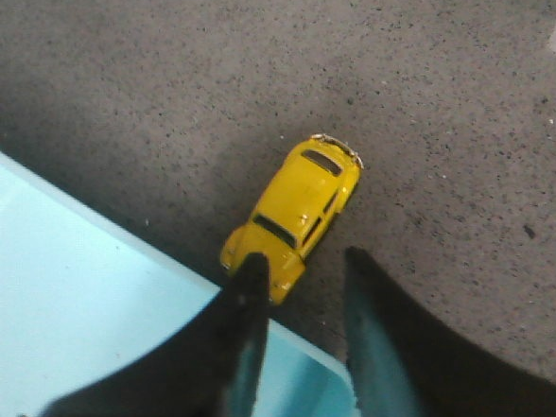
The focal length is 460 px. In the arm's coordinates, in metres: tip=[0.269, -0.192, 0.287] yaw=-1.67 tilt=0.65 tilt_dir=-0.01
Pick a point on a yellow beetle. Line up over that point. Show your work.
Yellow beetle: at (314, 183)
Where the gripper would land: (311, 312)
Offset right in the image ≈ 0.001 m
Offset up in the image ≈ 0.069 m
Image right, in the arm's axes = (cos(yaw), sin(yaw)) = (cos(-1.67), sin(-1.67)) = (-0.099, -0.995)
Image up, in the arm's axes = (-sin(yaw), cos(yaw)) = (0.995, -0.099)
Move = offset right × image right + offset up × image up = 0.001 × (-0.099, -0.995) + 0.069 × (0.995, -0.099) = (0.069, -0.008) m
Target = tip + move = (0.269, -0.192) + (0.069, -0.008) = (0.338, -0.200) m
Length of the move = √(0.069² + (-0.008)²) = 0.069 m
Lined up already (within 0.02 m)? 0.069 ≥ 0.02, so no
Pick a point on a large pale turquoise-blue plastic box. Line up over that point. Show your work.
Large pale turquoise-blue plastic box: at (91, 297)
Where the gripper would land: (311, 312)
Offset right in the image ≈ -0.130 m
Offset up in the image ≈ 0.006 m
Image right, in the arm's axes = (cos(yaw), sin(yaw)) = (cos(-1.67), sin(-1.67)) = (-0.099, -0.995)
Image up, in the arm's axes = (-sin(yaw), cos(yaw)) = (0.995, -0.099)
Move = offset right × image right + offset up × image up = -0.130 × (-0.099, -0.995) + 0.006 × (0.995, -0.099) = (0.019, 0.129) m
Target = tip + move = (0.269, -0.192) + (0.019, 0.129) = (0.288, -0.063) m
Length of the move = √(0.019² + 0.129²) = 0.130 m
Lined up already (within 0.02 m)? 0.130 ≥ 0.02, so no
